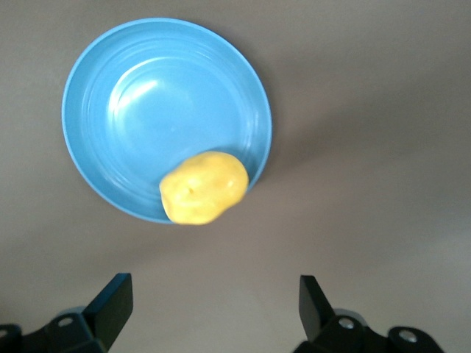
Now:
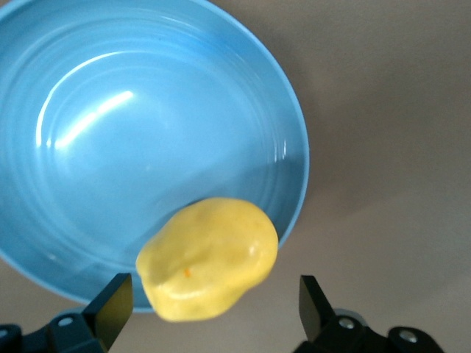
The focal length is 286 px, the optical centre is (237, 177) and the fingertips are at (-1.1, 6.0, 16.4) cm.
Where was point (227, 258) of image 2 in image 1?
[215, 184]
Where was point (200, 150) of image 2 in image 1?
[206, 121]
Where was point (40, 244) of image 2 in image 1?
[103, 172]
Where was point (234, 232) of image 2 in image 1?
[220, 169]
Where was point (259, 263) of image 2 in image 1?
[235, 189]
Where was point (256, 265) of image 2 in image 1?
[233, 189]
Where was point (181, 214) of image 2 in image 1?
[190, 158]
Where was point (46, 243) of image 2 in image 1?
[106, 172]
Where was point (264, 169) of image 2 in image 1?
[245, 138]
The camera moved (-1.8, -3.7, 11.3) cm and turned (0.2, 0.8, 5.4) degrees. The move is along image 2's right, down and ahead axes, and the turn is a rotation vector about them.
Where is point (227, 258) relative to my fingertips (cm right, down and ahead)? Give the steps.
Match in image 1: (215, 184)
Lens distortion: small
Without the rotation = (215, 184) rotated by (-0.2, -0.8, -5.4) degrees = (212, 187)
Disparity in y = 187 - 258 = -71 px
Pixels from centre = 187 - 177 = 10 px
Depth = (focal length * move down - pixels from centre * move ahead) / disparity = (286 * (-3.7) - 10 * 11.3) / (-71) = (-1058.2 - 113) / (-71) = -1171.2 / (-71) = 16.5 cm
Right of the camera = (x - centre x) * depth / focal length = (227 - 237) * 16.5 / 286 = -0.6 cm
Down from the camera = (y - centre y) * depth / focal length = (258 - 177) * 16.5 / 286 = 4.7 cm
Offset = (right, down, depth) - fingertips = (-0.6, 4.7, 16.5) - (-1.1, 6.0, 16.4) = (0.5, -1.3, 0.1) cm
Between the fingers? maybe
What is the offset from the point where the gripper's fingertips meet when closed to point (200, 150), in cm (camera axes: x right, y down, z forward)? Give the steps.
Match in image 1: (206, 121)
Lens distortion: small
Without the rotation = (206, 121) rotated by (-0.2, -0.8, -5.4) degrees = (197, 125)
Disparity in y = 125 - 150 = -25 px
Pixels from centre = 125 - 177 = -52 px
Depth = (focal length * move down - pixels from centre * move ahead) / disparity = (286 * (-3.7) - (-52) * 11.3) / (-25) = (-1058.2 - (-587.6)) / (-25) = -470.6 / (-25) = 18.8 cm
Right of the camera = (x - centre x) * depth / focal length = (200 - 237) * 18.8 / 286 = -2.4 cm
Down from the camera = (y - centre y) * depth / focal length = (150 - 177) * 18.8 / 286 = -1.8 cm
Offset = (right, down, depth) - fingertips = (-2.4, -1.8, 18.8) - (-1.1, 6.0, 16.4) = (-1.3, -7.8, 2.4) cm
Between the fingers? no
